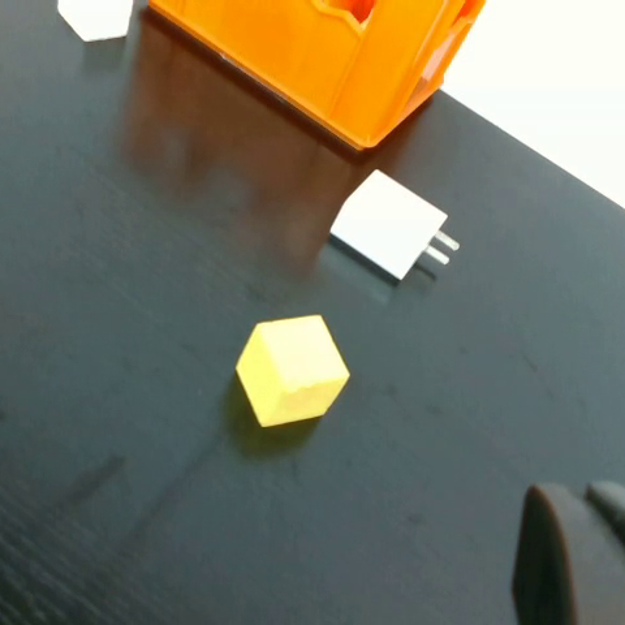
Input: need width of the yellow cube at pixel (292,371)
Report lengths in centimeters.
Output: 4.9
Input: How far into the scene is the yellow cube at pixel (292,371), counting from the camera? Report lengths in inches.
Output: 14.0
